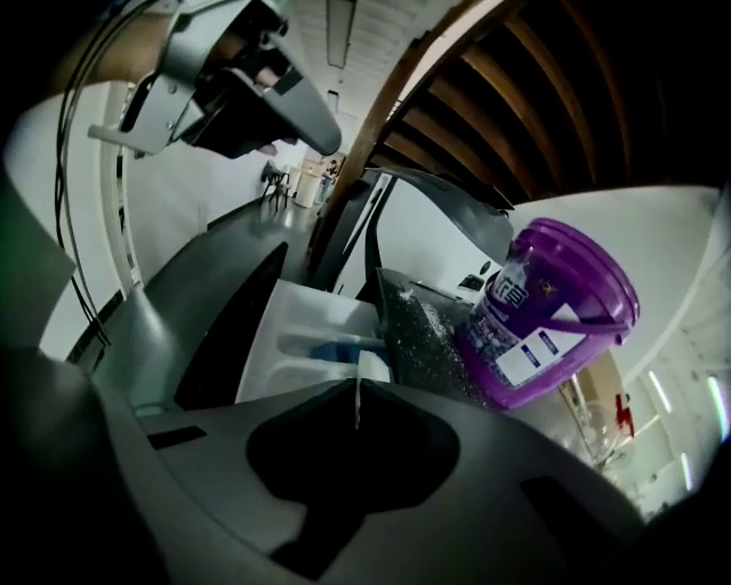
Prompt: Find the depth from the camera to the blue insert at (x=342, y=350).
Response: Roughly 0.187 m

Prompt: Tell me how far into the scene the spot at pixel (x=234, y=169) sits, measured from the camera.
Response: Roughly 1.475 m

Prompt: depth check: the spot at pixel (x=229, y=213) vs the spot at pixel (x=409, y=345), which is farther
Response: The spot at pixel (x=229, y=213)

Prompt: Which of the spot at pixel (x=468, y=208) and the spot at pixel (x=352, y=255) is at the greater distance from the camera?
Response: The spot at pixel (x=352, y=255)

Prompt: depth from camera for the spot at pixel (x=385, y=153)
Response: Roughly 1.216 m

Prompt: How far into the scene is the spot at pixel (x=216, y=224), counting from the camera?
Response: Roughly 1.562 m

